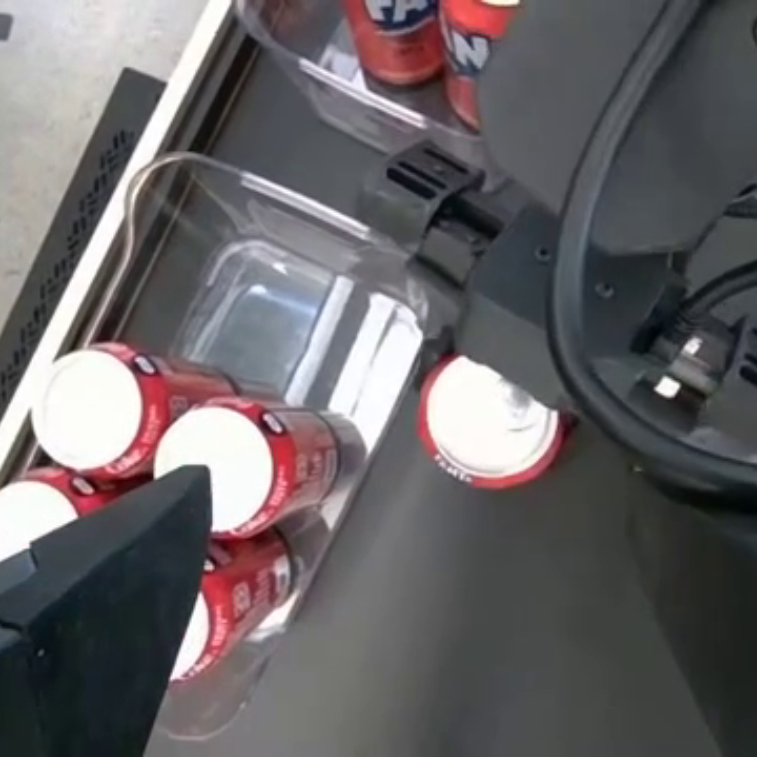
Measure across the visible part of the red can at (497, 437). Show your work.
Actual size ≈ 6.2 cm
Edges: (421, 392), (548, 467)
Size in the image = √((548 - 421)² + (467 - 392)²) = 147 px
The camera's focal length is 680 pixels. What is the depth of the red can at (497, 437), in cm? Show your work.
Distance from the camera = focal length × actual size / size in the image = 680 × 6.2 / 147 = 28.7 cm
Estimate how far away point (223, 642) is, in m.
0.31
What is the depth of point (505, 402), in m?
0.29
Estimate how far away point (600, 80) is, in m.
0.13
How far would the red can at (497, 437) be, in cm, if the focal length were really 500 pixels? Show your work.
Distance from the camera = focal length × actual size / size in the image = 500 × 6.2 / 147 = 21.1 cm
